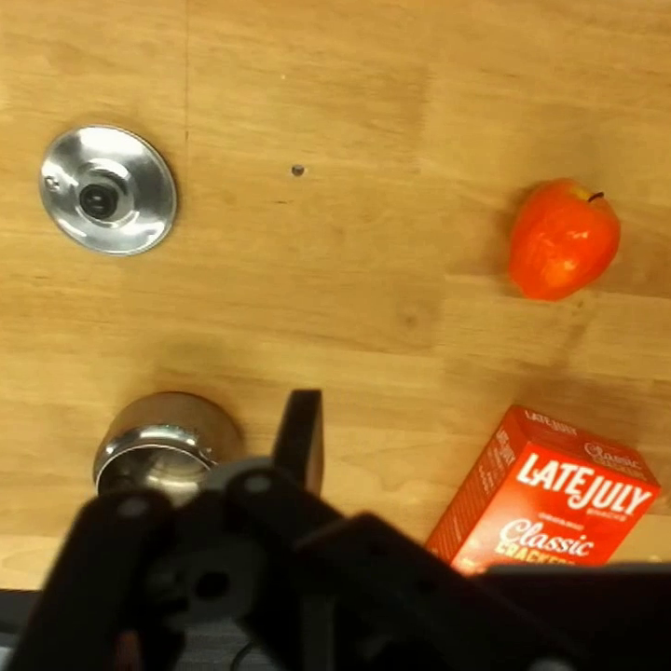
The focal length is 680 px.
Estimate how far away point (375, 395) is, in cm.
59.3
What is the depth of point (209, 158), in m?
0.492
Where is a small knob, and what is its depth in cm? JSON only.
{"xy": [98, 199], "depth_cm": 47.2}
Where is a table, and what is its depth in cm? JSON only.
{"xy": [349, 308], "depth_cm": 55.3}
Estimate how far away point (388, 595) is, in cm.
8.1
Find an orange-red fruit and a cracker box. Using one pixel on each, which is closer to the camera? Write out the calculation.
Orange-red fruit: pixel (564, 240), depth ≈ 46.5 cm
Cracker box: pixel (552, 494), depth ≈ 57.5 cm
Compare the depths: 46.5 < 57.5
Closer to the camera: orange-red fruit
